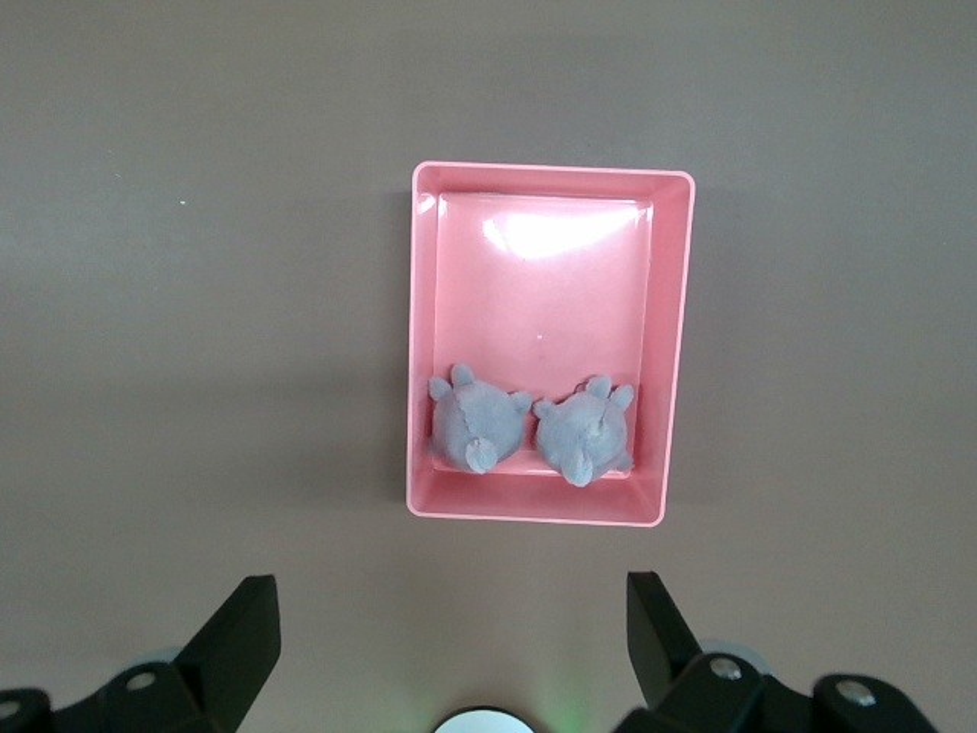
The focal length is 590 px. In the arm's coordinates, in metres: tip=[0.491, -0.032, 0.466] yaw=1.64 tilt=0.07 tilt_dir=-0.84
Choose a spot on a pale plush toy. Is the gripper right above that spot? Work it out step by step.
Pale plush toy: pixel (480, 420)
Spot straight below the gripper: (500, 355)
Offset right in the picture ≈ -0.018 m
Offset up in the picture ≈ -0.056 m
Picture right, in the arm's axes = (cos(yaw), sin(yaw)) = (cos(1.64), sin(1.64)) = (-0.069, 0.998)
Picture up, in the arm's axes = (-sin(yaw), cos(yaw)) = (-0.998, -0.069)
Move = offset right · picture right + offset up · picture up = -0.018 · (-0.069, 0.998) + (-0.056) · (-0.998, -0.069) = (0.057, -0.014) m
Goal = tip + move = (0.491, -0.032) + (0.057, -0.014) = (0.548, -0.046) m
Length of the move = √(0.057² + (-0.014)²) = 0.059 m
Lined up (within 0.02 m)? 0.059 ≥ 0.02, so no
